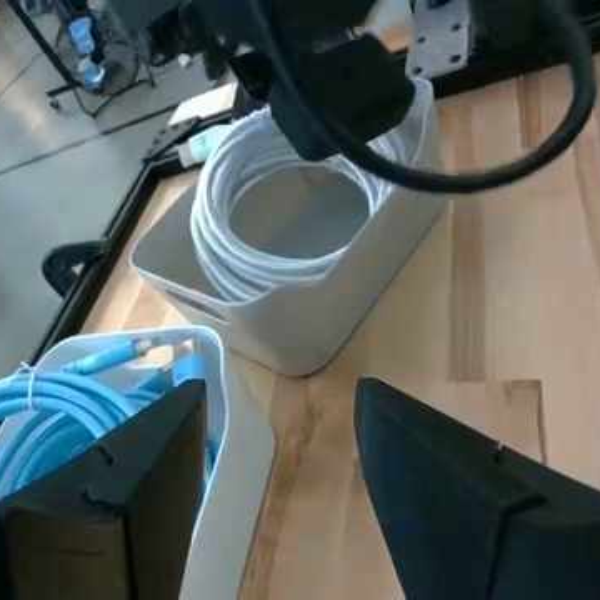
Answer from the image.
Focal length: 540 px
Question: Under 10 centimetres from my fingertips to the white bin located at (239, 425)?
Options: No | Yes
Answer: No

